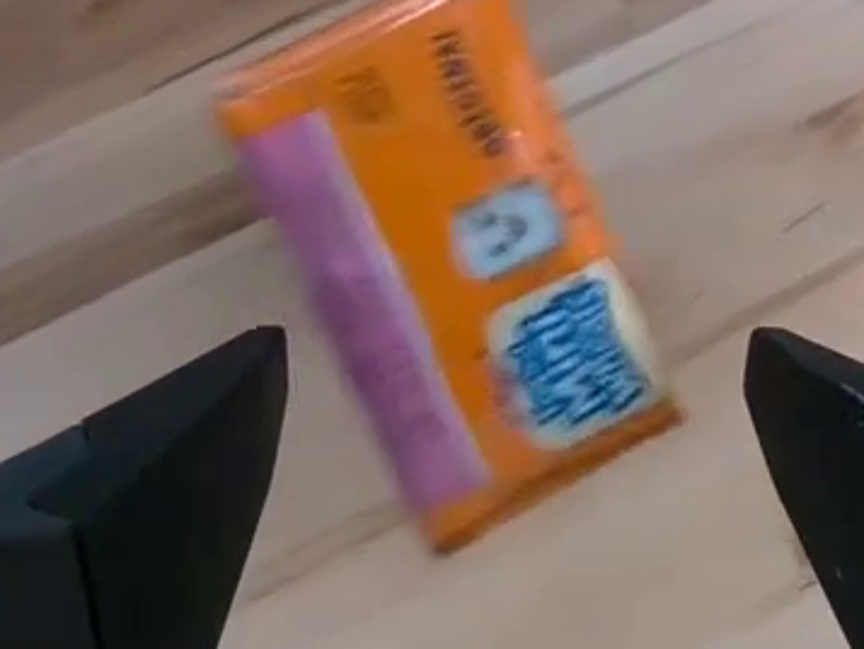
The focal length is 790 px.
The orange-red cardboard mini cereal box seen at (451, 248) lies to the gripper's left.
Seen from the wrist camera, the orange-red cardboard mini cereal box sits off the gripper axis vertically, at 1.7 cm up.
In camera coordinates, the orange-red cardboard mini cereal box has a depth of 10.6 cm.
